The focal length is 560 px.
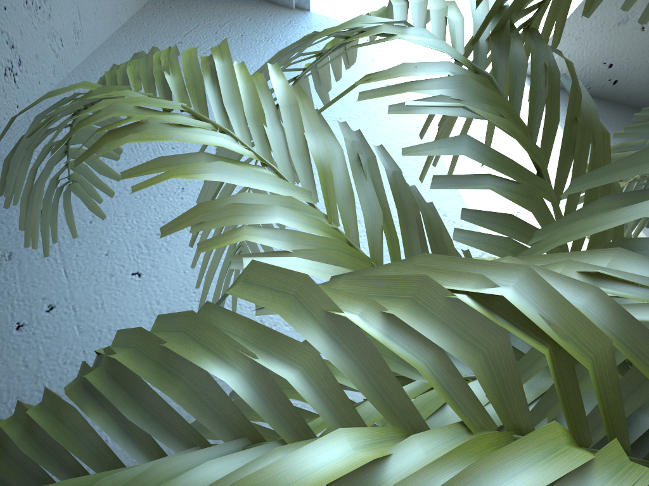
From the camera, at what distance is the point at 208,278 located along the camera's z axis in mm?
758

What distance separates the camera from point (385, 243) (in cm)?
112

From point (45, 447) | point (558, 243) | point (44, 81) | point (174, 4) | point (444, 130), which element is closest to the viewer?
point (45, 447)

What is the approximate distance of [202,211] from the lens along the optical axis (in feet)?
1.07

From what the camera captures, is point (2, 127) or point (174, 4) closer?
point (2, 127)

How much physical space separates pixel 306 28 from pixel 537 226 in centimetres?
89

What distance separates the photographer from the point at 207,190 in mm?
620

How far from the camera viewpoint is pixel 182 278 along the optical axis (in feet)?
3.18

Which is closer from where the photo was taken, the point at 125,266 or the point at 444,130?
the point at 444,130

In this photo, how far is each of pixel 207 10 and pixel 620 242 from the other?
5.28 feet

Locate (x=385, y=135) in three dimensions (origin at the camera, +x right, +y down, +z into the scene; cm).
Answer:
(15, -26, 136)

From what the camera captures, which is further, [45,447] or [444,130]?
[444,130]

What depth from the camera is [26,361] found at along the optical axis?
82 cm

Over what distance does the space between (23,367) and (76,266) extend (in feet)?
0.64

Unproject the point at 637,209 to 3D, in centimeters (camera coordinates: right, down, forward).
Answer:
(11, -1, 20)

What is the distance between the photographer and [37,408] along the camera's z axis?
0.18 meters

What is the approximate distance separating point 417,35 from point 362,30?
7 centimetres

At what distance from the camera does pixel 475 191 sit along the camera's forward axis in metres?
1.28

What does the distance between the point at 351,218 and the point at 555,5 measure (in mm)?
227

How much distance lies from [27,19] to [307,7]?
0.85 meters

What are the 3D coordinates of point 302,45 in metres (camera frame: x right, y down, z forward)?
(-0.02, -0.15, 0.41)

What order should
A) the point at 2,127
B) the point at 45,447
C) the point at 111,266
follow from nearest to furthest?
1. the point at 45,447
2. the point at 111,266
3. the point at 2,127

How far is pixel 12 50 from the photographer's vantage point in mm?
1072
